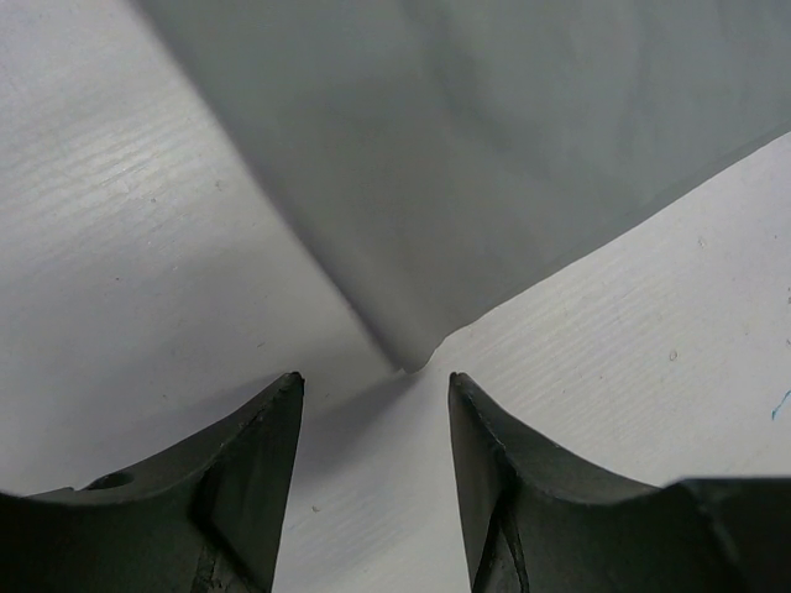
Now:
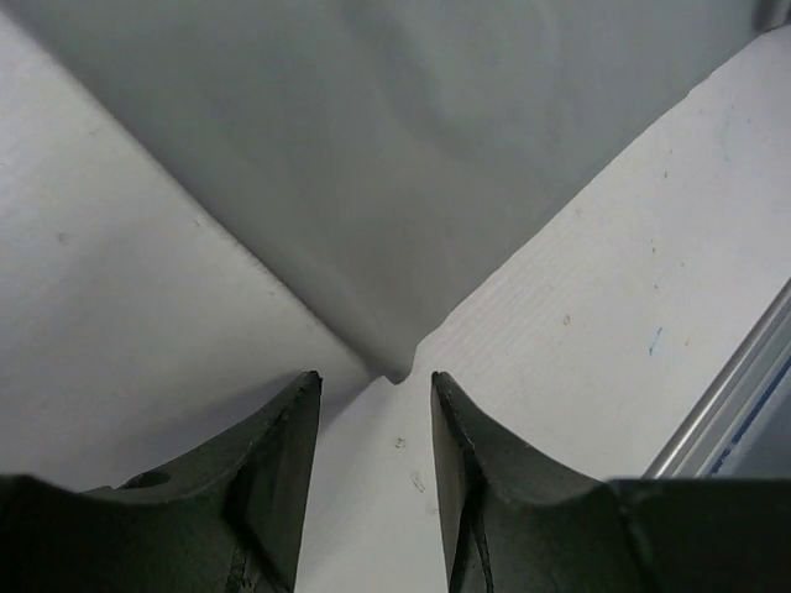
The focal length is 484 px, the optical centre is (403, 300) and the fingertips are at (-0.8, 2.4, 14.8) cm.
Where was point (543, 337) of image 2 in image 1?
[643, 369]
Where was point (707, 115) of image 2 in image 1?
out of view
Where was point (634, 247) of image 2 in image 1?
[764, 292]
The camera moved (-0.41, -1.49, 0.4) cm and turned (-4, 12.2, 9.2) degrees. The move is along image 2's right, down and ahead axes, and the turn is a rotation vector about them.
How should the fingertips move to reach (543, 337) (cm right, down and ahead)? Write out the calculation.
Same point in image 1: (643, 369)
Lens distortion: small
Without the rotation = (643, 369) rotated by (4, -12.2, -9.2) degrees = (529, 303)
Shift in y = 303 - 337 = -34 px
Pixels from centre = 303 - 300 = 3 px
Depth = (focal length * move down - pixels from centre * move ahead) / shift = (484 * (-1.49) - 3 * 0.4) / (-34) = (-721.16 - 1.2) / (-34) = -722.36 / (-34) = 21.2 cm
Right of the camera = (x - centre x) * depth / focal length = (543 - 403) * 21.2 / 484 = 6.1 cm
Down from the camera = (y - centre y) * depth / focal length = (337 - 300) * 21.2 / 484 = 1.6 cm
Offset = (right, down, depth) - fingertips = (6.1, 1.6, 21.2) - (-0.8, 2.4, 14.8) = (6.9, -0.8, 6.4) cm
Is that point where the fingertips would close? no
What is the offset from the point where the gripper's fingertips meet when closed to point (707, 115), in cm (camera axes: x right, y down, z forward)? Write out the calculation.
Same point in image 1: out of view, so can't triangulate
Estimated depth: about 23.2 cm
Right of the camera: about 14.8 cm
Down from the camera: about -9.0 cm
Offset = (right, down, depth) - fingertips = (14.8, -9.0, 23.2) - (-0.8, 2.4, 14.8) = (15.6, -11.4, 8.4) cm
Is that point where the fingertips would close? no
